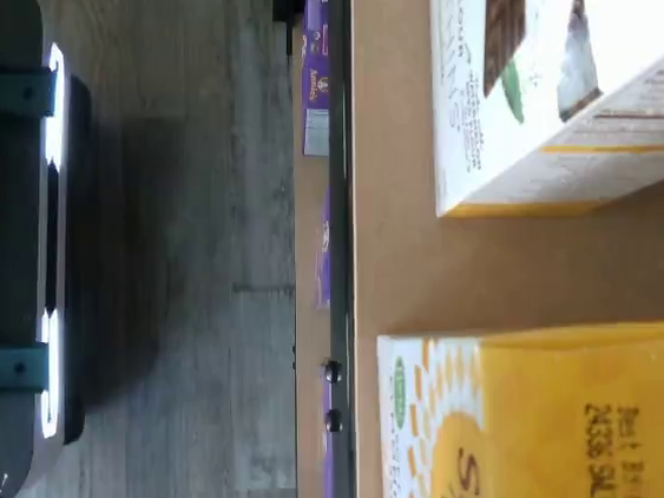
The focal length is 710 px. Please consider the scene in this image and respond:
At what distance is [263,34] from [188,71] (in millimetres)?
121

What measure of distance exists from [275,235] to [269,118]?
0.552 feet

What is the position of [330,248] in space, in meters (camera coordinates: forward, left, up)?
(0.317, 0.001, 0.000)

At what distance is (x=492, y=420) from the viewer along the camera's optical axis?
115 millimetres

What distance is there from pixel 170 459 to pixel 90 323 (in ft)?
0.70

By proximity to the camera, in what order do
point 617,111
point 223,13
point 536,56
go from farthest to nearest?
point 223,13 → point 536,56 → point 617,111

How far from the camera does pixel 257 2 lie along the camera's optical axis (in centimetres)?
104.4

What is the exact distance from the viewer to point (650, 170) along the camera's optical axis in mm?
187

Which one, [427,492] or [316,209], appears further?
[316,209]

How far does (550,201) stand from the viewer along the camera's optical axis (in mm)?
229

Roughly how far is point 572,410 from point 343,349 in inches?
7.16

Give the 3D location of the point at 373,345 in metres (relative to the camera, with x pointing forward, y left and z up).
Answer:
(0.250, -0.015, -0.034)

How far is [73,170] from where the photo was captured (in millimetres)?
782

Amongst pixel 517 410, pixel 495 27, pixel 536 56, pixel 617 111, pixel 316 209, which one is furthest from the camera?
pixel 316 209

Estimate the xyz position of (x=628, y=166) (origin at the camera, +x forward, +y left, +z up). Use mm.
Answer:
(181, -74, 20)

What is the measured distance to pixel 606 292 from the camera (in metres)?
0.26

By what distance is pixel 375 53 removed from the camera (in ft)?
0.86

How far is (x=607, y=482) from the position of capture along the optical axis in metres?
0.11

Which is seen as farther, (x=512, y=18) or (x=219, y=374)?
(x=219, y=374)

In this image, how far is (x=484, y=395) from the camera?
0.381 ft

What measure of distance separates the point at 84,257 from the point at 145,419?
23.6cm

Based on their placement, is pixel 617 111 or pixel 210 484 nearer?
pixel 617 111

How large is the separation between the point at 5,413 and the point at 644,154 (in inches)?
23.47
